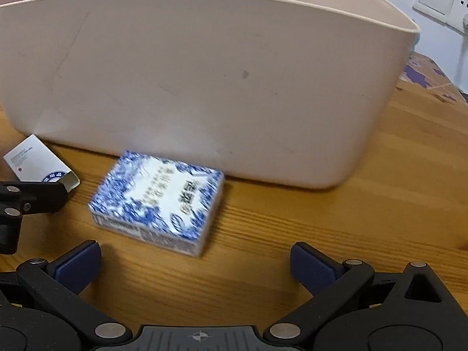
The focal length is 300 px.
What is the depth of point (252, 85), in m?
0.127
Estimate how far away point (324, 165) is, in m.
0.160
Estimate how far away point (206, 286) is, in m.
0.143
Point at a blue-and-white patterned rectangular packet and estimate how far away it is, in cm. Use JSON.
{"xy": [158, 201], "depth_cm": 15.2}
